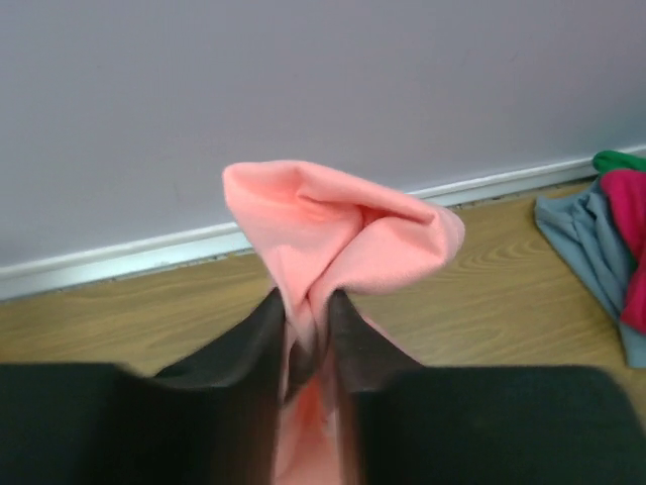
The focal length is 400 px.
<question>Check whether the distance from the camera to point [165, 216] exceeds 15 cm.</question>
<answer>yes</answer>
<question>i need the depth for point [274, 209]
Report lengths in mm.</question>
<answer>about 147 mm</answer>
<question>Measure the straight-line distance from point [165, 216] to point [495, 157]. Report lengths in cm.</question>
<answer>about 35.8 cm</answer>
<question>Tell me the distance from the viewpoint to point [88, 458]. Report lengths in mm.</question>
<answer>about 35 mm</answer>
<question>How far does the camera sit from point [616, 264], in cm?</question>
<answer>about 40.4 cm</answer>
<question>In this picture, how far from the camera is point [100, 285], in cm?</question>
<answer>about 37.4 cm</answer>
